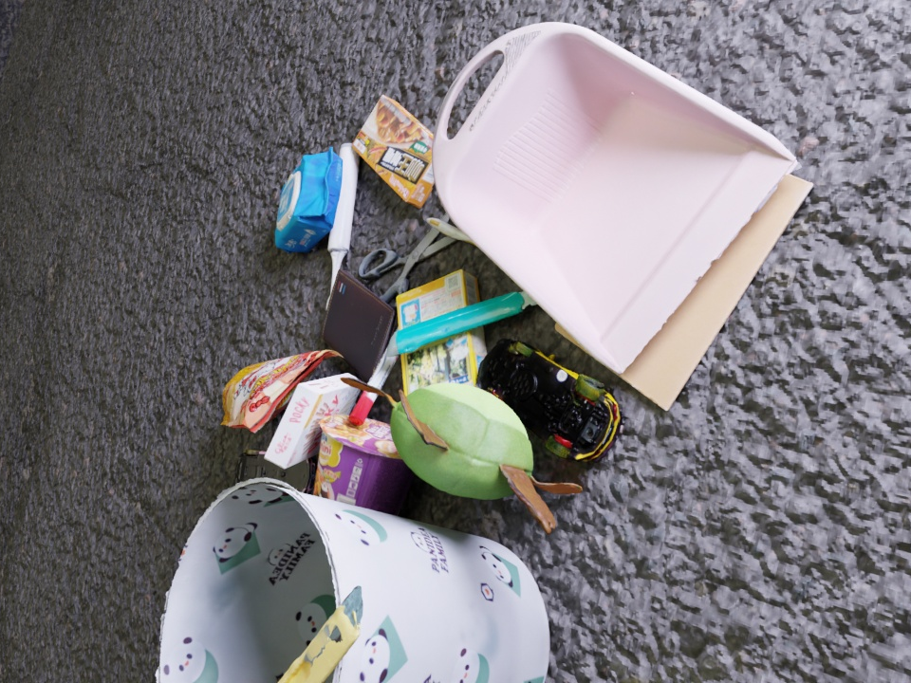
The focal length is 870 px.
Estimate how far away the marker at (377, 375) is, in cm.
90.8
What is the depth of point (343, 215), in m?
1.053
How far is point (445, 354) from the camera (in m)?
0.864
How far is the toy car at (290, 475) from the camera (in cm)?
103.6
